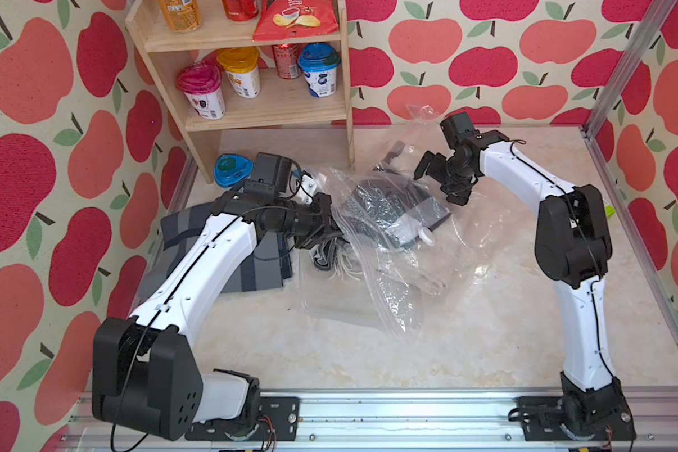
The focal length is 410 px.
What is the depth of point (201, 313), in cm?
47.9
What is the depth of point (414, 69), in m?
1.119
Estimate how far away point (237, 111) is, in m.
0.979
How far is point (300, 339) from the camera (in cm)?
84.7
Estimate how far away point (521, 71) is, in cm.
113.1
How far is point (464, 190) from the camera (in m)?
0.934
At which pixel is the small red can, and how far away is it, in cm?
(285, 55), 98.1 cm
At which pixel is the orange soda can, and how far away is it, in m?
(178, 4), 0.751 m
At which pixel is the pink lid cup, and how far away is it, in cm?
(200, 82), 88.2 cm
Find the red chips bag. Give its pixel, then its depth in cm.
(307, 9), 78.8 cm
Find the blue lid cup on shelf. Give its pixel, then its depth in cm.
(319, 63), 93.9 cm
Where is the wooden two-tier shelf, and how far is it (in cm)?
(216, 78), 89.6 cm
